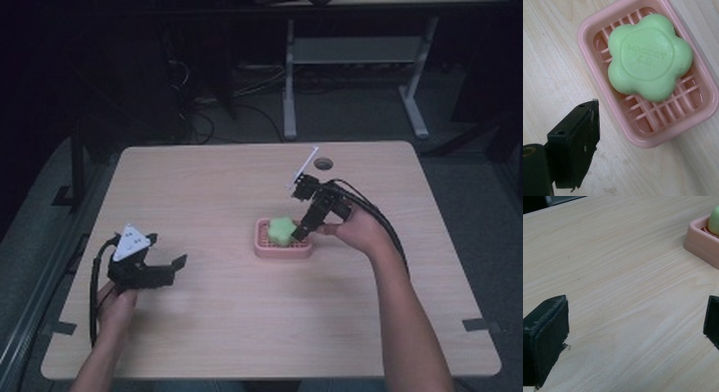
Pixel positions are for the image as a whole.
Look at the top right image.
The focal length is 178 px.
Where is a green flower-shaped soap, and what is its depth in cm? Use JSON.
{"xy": [649, 57], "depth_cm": 12.3}
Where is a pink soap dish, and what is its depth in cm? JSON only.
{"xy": [698, 106], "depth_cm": 15.2}
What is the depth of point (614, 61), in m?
0.13
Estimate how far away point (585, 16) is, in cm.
18.3
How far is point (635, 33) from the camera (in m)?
0.12
